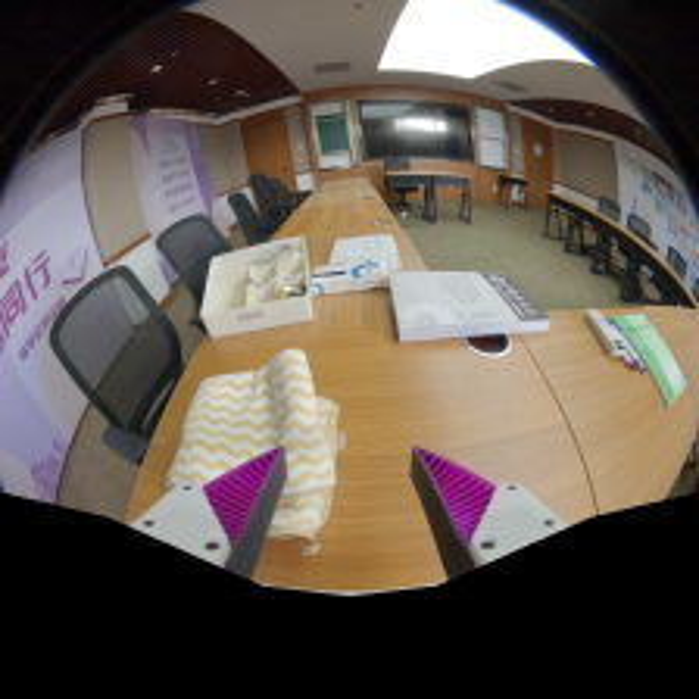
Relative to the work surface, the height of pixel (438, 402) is 0.000m.
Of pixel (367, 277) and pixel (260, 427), pixel (260, 427) is higher.
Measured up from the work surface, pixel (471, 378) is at 0.000m.
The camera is 0.277m above the work surface.
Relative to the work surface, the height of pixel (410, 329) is 0.021m.
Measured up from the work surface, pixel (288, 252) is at 0.098m.
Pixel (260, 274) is 0.079m above the work surface.
